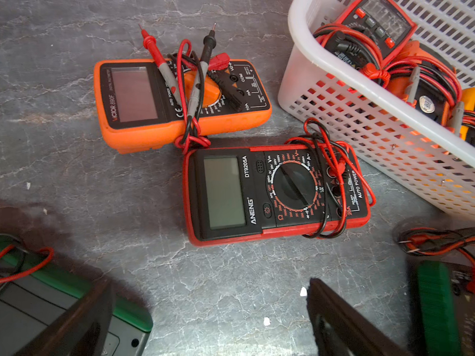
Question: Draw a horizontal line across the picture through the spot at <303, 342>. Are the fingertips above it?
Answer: yes

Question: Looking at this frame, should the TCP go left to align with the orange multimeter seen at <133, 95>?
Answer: yes

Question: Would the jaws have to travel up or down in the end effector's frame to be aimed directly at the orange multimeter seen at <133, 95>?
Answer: up

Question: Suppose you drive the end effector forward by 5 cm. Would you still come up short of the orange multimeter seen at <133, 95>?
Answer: yes

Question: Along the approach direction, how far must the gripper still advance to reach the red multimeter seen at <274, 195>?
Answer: 10.2 cm

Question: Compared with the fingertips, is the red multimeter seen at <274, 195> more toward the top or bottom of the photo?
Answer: top

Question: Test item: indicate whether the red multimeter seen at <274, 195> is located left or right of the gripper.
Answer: right

